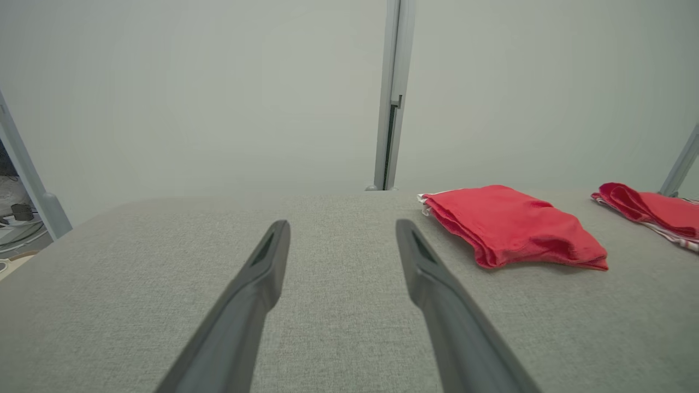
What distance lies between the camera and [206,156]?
2.469 ft

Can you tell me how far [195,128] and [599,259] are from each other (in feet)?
2.812

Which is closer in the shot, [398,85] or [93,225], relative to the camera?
[93,225]

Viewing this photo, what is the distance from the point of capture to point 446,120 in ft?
2.478

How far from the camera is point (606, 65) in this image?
714mm

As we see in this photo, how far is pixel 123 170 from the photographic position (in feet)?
2.444

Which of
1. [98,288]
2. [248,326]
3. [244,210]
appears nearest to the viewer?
[248,326]

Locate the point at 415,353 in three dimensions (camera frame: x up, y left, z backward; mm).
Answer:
(-114, -51, -210)

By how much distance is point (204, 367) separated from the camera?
0.054 m

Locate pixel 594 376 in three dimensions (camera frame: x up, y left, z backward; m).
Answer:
(-0.129, -0.186, -0.196)

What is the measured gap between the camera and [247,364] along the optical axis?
0.212 ft

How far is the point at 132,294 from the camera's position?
0.255 m

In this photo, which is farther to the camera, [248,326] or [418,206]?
[418,206]

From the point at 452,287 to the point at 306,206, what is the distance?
14.77 inches

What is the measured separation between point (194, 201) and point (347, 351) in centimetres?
38.0

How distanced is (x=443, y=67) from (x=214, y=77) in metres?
0.582

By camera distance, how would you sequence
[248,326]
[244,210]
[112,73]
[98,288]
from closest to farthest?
[248,326] → [98,288] → [244,210] → [112,73]

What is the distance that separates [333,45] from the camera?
2.152 feet

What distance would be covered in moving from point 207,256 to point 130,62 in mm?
636

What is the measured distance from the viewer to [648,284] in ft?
0.906

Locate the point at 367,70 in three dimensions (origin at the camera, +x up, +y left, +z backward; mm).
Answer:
(357, -43, -691)

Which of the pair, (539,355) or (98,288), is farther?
(98,288)

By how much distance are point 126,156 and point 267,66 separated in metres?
0.469
